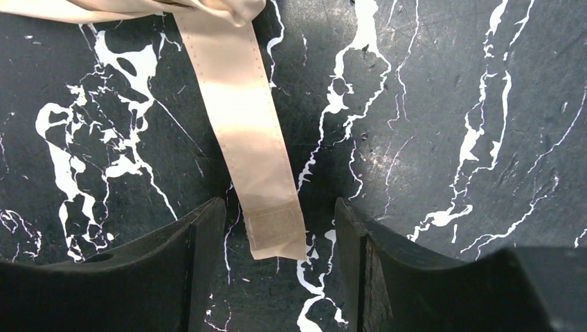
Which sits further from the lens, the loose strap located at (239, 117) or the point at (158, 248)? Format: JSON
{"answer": "loose strap located at (239, 117)"}
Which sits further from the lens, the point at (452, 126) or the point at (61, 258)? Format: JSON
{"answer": "point at (61, 258)"}
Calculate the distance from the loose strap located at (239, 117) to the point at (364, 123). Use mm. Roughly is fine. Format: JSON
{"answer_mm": 57}
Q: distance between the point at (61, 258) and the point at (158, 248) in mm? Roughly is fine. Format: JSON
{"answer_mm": 138}
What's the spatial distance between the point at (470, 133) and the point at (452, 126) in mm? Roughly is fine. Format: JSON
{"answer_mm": 9}
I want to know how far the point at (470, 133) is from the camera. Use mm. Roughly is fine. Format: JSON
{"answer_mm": 136}
